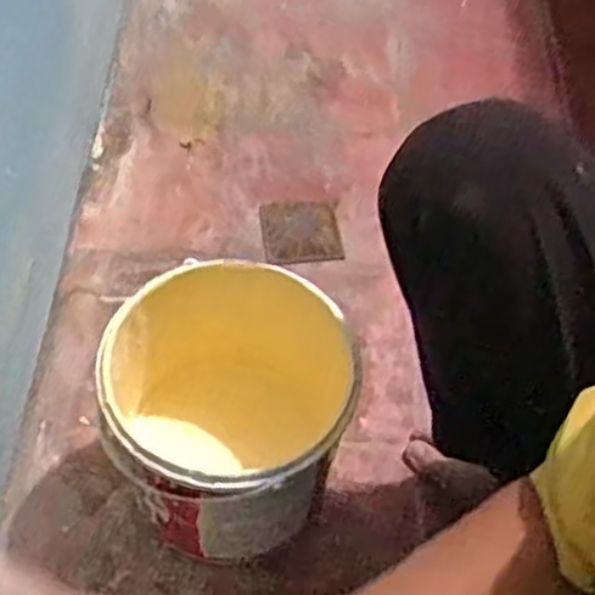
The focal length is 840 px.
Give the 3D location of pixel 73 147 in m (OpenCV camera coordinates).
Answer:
(-0.237, -0.158, 0.877)

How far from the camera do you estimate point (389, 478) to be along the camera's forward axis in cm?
74.6

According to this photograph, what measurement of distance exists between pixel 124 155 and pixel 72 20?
0.15 meters

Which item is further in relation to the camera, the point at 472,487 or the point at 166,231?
the point at 166,231

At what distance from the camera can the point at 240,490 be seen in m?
0.55

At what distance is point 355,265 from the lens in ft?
2.82

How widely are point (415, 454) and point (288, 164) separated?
1.169ft

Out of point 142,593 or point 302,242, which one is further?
point 302,242

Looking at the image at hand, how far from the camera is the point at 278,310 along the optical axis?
0.67m

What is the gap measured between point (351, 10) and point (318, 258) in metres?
0.46

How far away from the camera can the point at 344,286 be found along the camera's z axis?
2.770ft

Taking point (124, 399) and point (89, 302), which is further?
point (89, 302)

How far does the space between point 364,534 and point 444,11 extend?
30.08 inches

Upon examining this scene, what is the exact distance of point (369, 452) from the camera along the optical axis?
0.76m

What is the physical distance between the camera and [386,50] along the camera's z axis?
3.395 feet

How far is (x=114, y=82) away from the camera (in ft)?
3.29

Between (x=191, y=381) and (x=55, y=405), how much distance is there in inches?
5.59

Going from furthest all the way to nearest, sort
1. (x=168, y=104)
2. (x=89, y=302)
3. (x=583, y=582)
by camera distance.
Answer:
(x=168, y=104)
(x=89, y=302)
(x=583, y=582)

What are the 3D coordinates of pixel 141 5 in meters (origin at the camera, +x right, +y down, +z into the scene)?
(-0.203, -0.379, 1.083)

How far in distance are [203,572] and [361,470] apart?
0.16 metres

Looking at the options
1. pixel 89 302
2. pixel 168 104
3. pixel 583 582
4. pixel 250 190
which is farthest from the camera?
pixel 168 104

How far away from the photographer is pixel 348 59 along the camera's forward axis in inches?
41.54

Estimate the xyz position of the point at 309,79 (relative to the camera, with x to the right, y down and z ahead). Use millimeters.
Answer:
(13, -257, 991)
